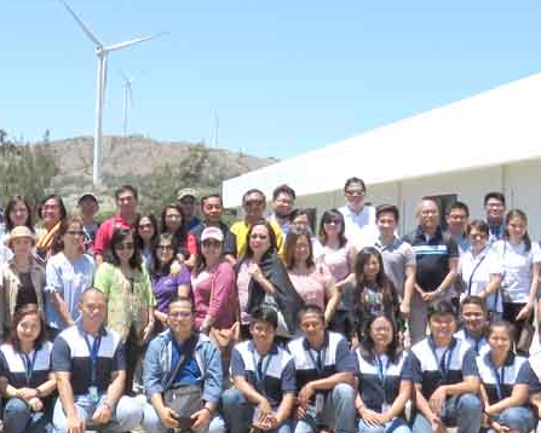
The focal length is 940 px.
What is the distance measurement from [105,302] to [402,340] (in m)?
2.25

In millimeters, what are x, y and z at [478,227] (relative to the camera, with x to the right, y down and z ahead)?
(1710, 94, 7948)

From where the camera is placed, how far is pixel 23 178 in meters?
40.5

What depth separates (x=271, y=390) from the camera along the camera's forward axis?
657 cm

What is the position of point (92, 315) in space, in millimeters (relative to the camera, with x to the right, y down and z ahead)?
(-1205, 670, 6307)

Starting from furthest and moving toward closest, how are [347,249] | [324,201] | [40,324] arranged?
[324,201]
[347,249]
[40,324]

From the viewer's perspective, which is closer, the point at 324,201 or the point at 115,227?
the point at 115,227

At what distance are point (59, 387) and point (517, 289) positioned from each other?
12.6 ft

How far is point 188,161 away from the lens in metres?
56.1

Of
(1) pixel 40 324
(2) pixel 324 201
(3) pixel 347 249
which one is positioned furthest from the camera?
(2) pixel 324 201

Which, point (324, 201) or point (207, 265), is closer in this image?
point (207, 265)

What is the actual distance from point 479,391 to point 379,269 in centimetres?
120

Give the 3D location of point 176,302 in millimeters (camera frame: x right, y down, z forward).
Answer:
(-653, 598, 6472)

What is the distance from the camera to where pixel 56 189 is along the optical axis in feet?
175

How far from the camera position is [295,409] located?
6510mm

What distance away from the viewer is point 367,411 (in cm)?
650

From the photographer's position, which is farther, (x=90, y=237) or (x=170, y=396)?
(x=90, y=237)

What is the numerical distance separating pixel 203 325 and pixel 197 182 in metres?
48.7

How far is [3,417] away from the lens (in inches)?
239

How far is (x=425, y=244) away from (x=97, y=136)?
2800cm

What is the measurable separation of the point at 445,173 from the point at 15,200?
42.0 feet

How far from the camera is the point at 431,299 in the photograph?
7.99m

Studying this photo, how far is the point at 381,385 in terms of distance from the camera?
667 centimetres
